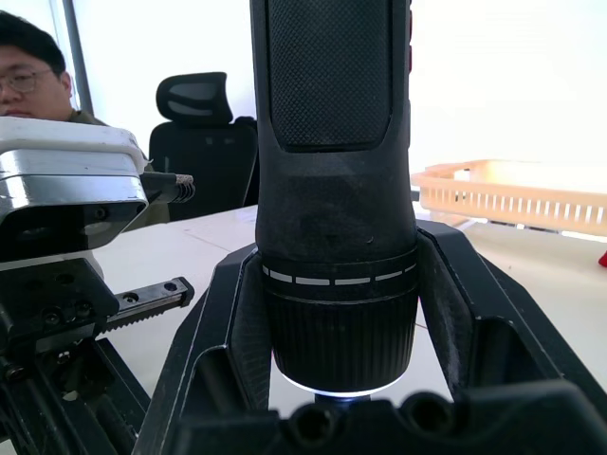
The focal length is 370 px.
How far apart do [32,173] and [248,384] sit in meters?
0.078

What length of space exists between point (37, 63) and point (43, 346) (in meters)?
0.912

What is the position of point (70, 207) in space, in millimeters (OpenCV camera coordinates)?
(-65, -6, 102)

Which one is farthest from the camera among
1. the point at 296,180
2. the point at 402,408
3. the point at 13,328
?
the point at 13,328

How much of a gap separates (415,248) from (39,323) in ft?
0.378

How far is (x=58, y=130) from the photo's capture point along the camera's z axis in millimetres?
101

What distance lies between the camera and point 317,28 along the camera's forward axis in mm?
67

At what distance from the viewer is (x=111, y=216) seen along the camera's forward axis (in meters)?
0.119

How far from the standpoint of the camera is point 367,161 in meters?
0.072

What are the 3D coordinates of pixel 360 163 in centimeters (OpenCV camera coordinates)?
(1.1, -1.2, 7.2)

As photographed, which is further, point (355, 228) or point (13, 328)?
point (13, 328)

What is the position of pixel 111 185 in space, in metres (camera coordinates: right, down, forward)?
(-0.057, -0.012, 0.110)

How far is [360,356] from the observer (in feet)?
0.268

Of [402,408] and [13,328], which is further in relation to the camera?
[13,328]

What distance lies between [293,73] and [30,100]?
960 mm

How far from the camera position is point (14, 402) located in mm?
110

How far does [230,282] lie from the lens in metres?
0.076

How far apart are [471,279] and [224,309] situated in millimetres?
45

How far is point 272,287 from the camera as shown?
0.082m

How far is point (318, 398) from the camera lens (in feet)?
0.296

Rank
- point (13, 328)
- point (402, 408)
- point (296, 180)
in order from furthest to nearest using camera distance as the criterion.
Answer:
point (13, 328) > point (296, 180) > point (402, 408)

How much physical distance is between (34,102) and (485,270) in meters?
0.991
